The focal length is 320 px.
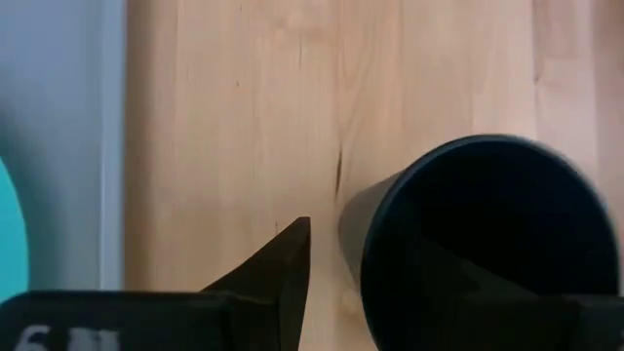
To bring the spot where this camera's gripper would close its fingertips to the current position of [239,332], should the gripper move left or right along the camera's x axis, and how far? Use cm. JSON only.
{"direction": "left", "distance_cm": 2.0}

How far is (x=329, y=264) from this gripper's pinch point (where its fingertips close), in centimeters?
8.8

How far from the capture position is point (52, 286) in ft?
0.56

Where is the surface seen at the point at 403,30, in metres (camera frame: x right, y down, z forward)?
(0.060, -0.101, 0.213)

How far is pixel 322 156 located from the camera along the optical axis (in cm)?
19.8

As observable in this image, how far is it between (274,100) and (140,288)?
0.438 ft

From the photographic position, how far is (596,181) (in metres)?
0.23

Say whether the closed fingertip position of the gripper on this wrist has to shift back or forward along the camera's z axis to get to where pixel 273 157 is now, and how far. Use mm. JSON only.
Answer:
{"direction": "forward", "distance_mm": 84}

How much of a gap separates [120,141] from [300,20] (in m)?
0.13

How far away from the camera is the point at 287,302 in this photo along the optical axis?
0.222ft

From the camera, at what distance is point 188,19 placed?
0.19m

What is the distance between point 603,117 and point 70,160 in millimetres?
359

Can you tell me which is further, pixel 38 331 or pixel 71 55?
pixel 71 55

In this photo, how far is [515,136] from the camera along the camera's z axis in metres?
0.22

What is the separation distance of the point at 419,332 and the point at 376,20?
19.8cm

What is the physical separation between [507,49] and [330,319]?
0.730 feet

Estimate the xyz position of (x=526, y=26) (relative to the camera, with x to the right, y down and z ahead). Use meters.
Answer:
(0.155, -0.111, 0.228)

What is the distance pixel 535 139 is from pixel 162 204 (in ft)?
0.83

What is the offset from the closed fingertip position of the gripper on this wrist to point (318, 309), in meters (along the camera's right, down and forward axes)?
(-0.008, 0.059, 0.079)

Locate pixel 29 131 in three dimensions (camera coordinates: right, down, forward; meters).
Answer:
(-0.159, -0.027, 0.174)

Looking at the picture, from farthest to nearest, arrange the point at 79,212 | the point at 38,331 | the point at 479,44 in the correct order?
the point at 479,44 → the point at 79,212 → the point at 38,331

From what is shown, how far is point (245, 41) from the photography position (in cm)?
19.7

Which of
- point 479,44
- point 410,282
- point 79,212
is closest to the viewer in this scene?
point 410,282

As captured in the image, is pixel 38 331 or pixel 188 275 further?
pixel 188 275

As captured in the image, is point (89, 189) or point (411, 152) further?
point (411, 152)

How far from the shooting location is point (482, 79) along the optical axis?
219 millimetres

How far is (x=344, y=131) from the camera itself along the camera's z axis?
201 mm
